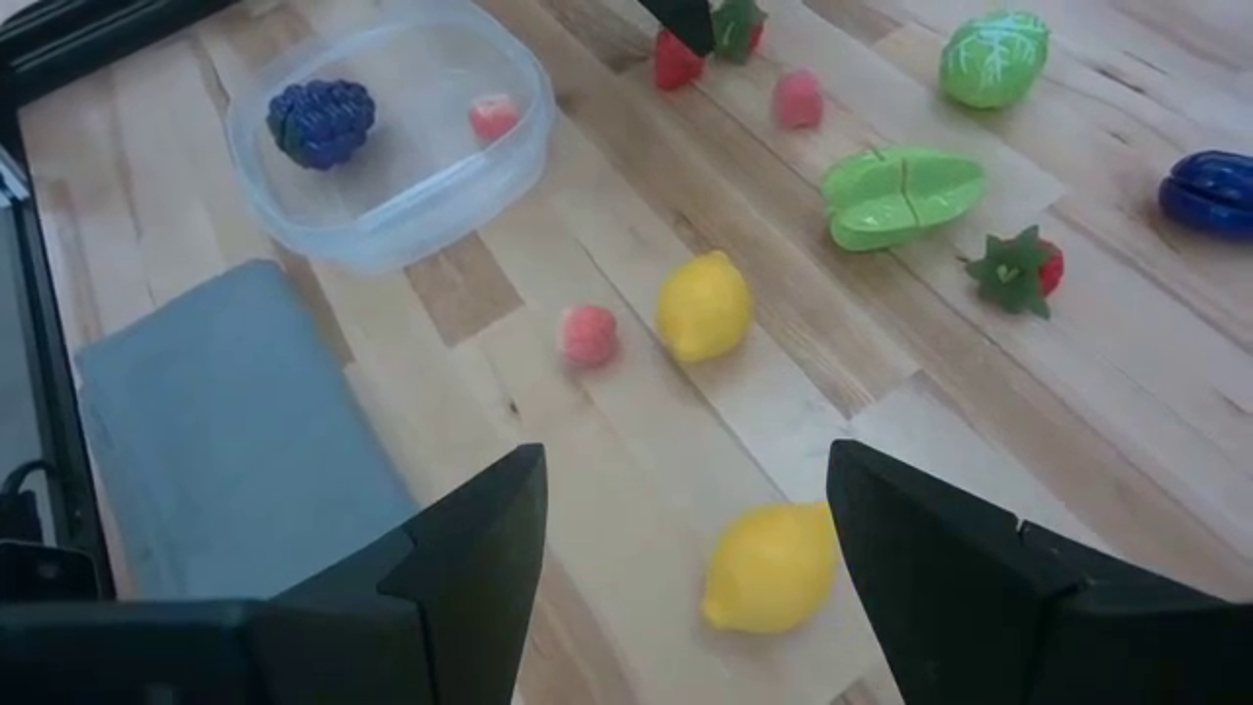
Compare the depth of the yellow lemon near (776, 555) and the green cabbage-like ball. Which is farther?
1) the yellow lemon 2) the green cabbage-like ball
2
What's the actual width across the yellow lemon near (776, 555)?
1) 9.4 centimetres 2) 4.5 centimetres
2
